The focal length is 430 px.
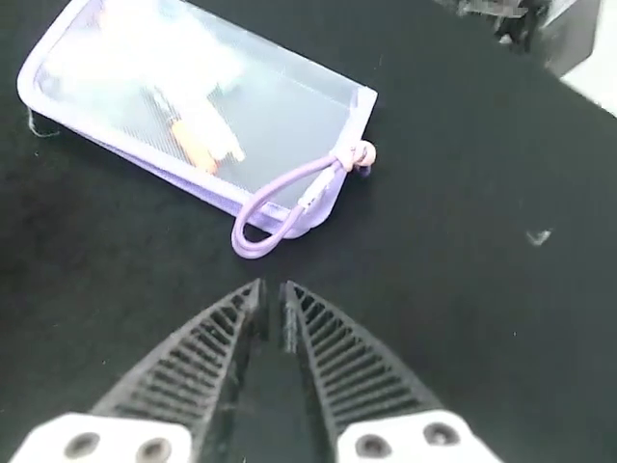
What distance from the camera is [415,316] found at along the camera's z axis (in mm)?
308

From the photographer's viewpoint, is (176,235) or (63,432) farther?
(176,235)

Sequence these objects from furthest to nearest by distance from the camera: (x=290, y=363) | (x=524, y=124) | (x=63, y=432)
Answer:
(x=524, y=124), (x=290, y=363), (x=63, y=432)

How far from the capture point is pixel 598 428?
316 millimetres

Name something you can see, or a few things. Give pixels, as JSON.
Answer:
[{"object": "purple loop strap", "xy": [237, 233]}]

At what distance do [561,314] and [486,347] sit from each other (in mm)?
75

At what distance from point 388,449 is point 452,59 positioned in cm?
39.8

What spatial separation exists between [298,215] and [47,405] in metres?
0.18

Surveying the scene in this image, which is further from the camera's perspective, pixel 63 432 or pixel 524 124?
pixel 524 124

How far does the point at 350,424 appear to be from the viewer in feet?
0.26

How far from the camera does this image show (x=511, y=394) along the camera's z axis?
308 millimetres

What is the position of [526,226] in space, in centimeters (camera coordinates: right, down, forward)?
(17.3, -0.5, 35.9)

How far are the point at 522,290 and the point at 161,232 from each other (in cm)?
26.9

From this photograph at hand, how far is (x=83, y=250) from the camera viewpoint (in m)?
0.27

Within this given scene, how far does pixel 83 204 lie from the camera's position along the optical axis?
0.28m

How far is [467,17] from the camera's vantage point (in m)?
0.42

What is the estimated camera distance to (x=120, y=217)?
0.28 m

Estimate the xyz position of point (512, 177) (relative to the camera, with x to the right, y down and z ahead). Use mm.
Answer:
(167, -47, 372)
